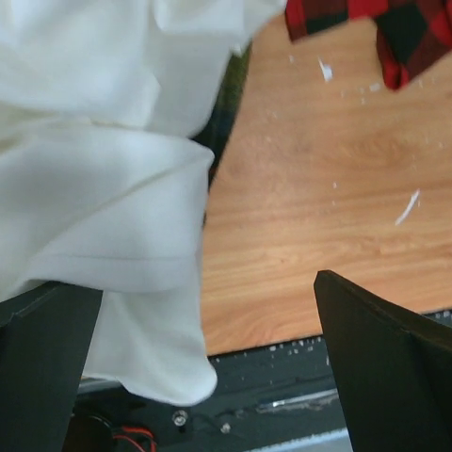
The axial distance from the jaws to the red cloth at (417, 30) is 200 millimetres.
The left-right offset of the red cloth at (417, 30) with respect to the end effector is 147 millimetres to the right.
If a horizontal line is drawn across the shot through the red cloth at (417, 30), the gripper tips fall below it.
